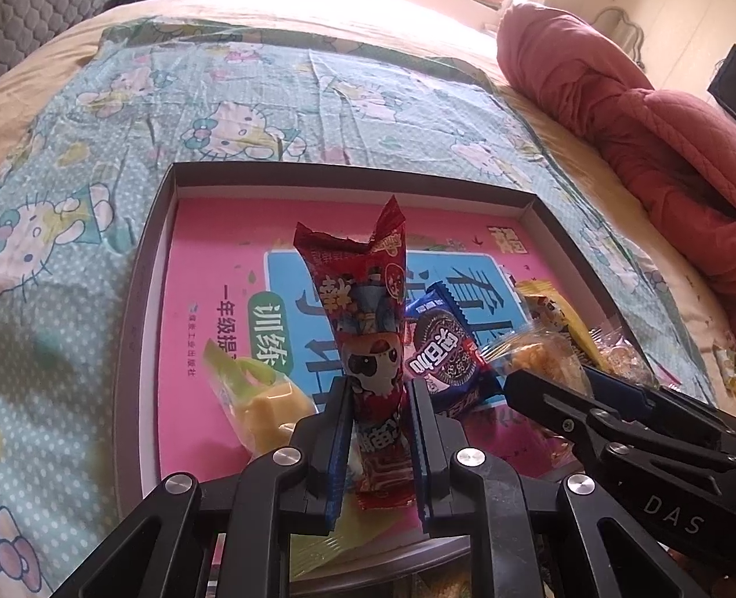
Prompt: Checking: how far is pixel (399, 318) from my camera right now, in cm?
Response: Around 10.8 cm.

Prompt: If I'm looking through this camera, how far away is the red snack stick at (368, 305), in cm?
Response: Roughly 10.3 cm from the viewpoint.

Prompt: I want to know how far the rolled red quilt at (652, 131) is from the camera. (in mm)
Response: Close to 479 mm.

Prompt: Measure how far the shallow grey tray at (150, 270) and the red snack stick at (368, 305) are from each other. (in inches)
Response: Looks like 4.8 in.

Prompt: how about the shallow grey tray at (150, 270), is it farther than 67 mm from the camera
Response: Yes.

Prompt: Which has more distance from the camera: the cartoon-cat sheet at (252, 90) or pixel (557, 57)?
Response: Looks like pixel (557, 57).

